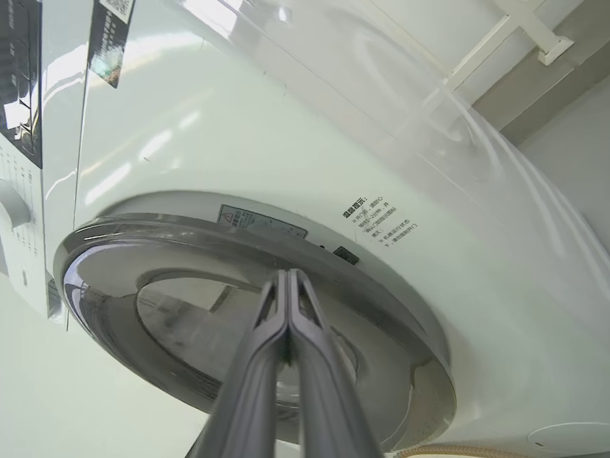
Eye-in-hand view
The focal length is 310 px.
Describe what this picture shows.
A close, tilted view of a white front-loading washing machine with a round door, with gripper fingers in the foreground.
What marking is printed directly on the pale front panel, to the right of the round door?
Several lines of small dark text
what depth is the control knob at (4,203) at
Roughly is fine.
Roughly 28 centimeters
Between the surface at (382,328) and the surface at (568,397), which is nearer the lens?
The surface at (382,328)
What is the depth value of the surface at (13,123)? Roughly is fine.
Roughly 24 centimeters
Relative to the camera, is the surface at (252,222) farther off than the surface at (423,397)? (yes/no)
No
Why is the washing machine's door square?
The door isn't square; it is round.
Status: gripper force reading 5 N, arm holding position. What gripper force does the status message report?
The status message reports a gripper force of 5 N.
